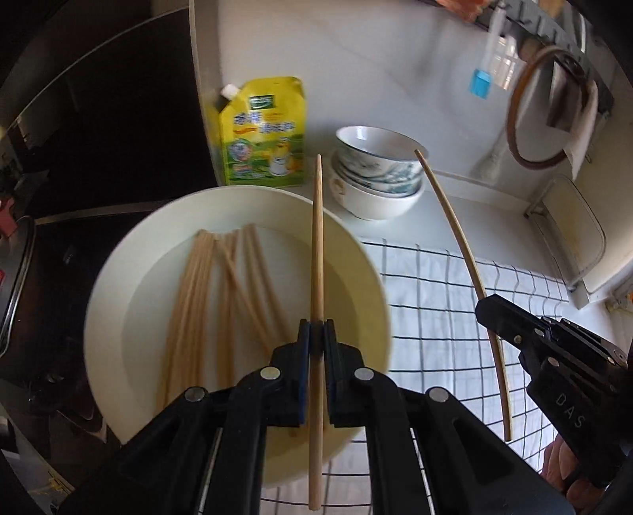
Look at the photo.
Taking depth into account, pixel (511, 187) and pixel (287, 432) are fifty-nine centimetres apart.
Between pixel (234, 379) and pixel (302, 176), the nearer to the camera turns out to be pixel (234, 379).
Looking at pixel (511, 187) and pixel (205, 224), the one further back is pixel (511, 187).
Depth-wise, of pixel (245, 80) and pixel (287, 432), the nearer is pixel (287, 432).
